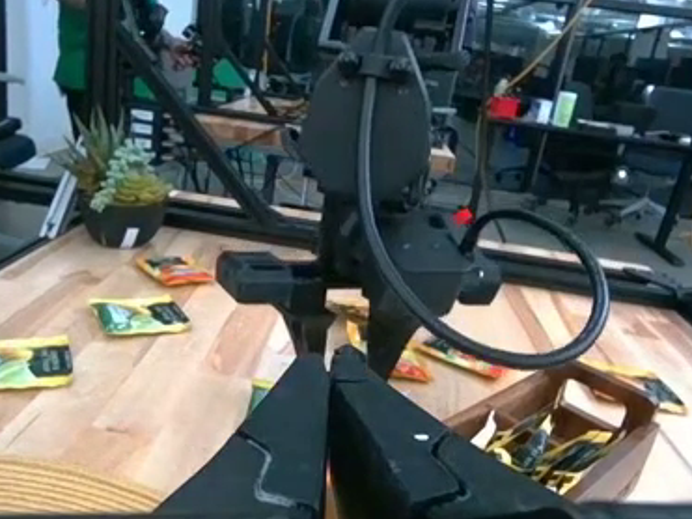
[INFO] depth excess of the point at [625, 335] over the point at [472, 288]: 265 millimeters
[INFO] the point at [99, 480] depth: 320 millimeters
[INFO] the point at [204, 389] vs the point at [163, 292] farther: the point at [163, 292]
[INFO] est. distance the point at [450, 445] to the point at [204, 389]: 378 millimeters
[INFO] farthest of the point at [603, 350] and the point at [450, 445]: the point at [603, 350]
